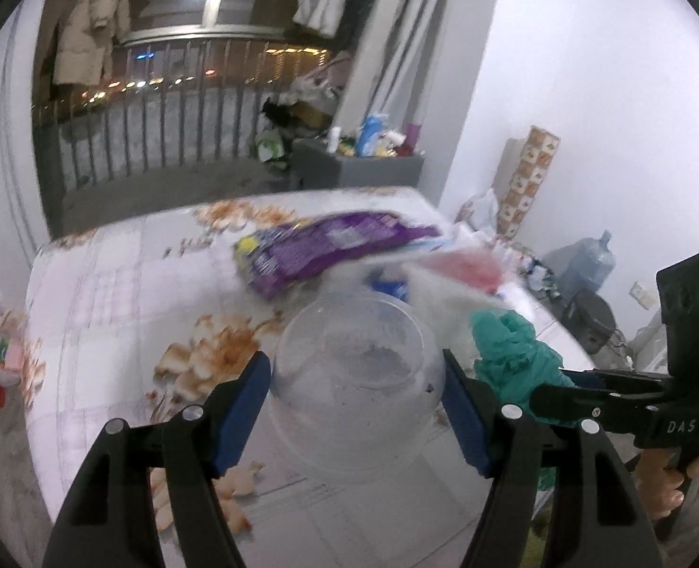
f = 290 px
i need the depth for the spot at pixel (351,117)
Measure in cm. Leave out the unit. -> 129.0
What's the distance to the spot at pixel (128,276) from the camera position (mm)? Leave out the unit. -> 282
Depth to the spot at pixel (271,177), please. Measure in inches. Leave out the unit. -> 72.3
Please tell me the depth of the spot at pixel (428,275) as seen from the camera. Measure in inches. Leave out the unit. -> 8.5
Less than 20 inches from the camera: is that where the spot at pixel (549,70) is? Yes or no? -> No
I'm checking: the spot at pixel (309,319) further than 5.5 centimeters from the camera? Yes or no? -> Yes
